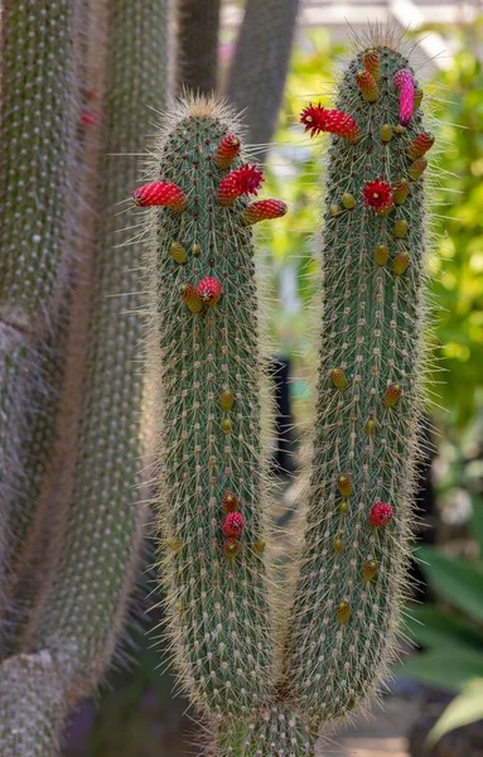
What's the camera's distance to the red flower at (331, 123) in centimetres?
Answer: 102.0 cm
Could you check which is nearer to the camera, the spot at (46, 144) or the spot at (220, 207)?
Answer: the spot at (220, 207)
At what distance from the camera does the spot at (25, 507) appear in centimetres?
Answer: 138.2 cm
How far does the camera sit from the spot at (407, 370) in centimetres?
Answer: 105.6 cm
distance from the red flower at (331, 123) to the spot at (220, 207) in centimetres?
Answer: 8.8 cm
Could you work out the distance between the spot at (25, 507) and the spot at (46, 144) in centimetres?
Answer: 30.7 cm
